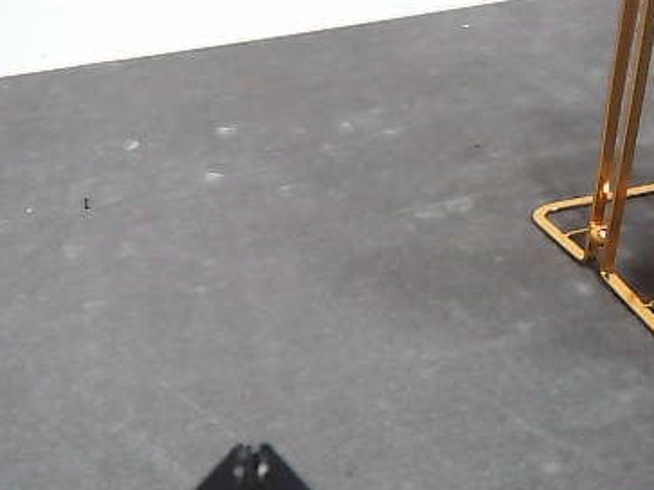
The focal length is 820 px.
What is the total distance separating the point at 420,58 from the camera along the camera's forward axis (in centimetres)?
63.7

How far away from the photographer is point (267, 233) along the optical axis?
0.426 metres

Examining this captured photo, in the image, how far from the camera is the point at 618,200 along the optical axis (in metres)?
0.361

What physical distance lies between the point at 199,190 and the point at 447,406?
0.227 metres

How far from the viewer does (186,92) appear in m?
0.617

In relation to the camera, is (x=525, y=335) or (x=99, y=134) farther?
(x=99, y=134)

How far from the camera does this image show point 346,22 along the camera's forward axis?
72.9 cm

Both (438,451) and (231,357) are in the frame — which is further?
(231,357)

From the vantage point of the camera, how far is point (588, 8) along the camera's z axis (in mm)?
707

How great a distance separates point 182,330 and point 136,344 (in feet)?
0.071

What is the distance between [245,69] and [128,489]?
1.428 ft

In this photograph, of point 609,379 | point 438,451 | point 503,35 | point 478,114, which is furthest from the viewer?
point 503,35

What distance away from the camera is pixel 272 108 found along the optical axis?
22.60 inches

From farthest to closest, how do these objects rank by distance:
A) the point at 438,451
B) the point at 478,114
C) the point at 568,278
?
the point at 478,114
the point at 568,278
the point at 438,451

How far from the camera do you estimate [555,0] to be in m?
0.728

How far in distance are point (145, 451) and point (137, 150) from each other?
27.9 centimetres

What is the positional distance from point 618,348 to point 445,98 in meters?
0.275

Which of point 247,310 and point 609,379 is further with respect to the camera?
point 247,310

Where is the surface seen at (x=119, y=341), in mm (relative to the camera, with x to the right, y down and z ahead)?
(-91, 42, 351)

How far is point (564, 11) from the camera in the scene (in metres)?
0.702

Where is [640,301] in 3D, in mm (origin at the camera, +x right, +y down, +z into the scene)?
(129, 24, 353)

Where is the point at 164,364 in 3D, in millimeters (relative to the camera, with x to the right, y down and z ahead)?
(-68, 50, 336)

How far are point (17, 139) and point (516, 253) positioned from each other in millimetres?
354
